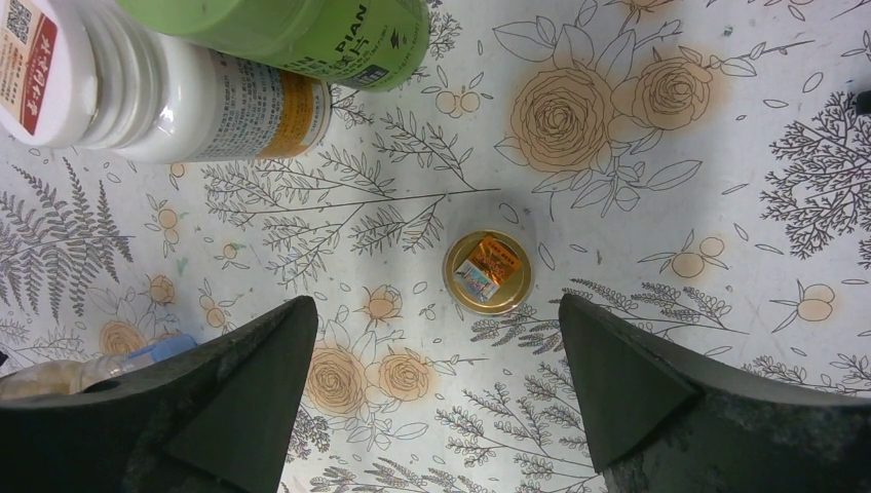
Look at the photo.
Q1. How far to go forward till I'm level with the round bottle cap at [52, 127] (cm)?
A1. Roughly 1.1 centimetres ahead of the tips.

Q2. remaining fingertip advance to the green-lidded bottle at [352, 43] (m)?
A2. 0.054 metres in the pointing direction.

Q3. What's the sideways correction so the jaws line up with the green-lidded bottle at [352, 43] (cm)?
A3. I'd say 2.6 centimetres to the left.

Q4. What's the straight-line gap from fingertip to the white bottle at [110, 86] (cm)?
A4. I'd put it at 10.9 centimetres.

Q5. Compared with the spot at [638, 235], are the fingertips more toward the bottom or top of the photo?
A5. The fingertips are closer to the bottom edge than the spot at [638, 235].

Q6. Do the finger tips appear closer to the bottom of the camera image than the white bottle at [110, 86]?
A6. Yes.

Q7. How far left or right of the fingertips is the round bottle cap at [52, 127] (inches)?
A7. Probably 3.7 inches to the left.

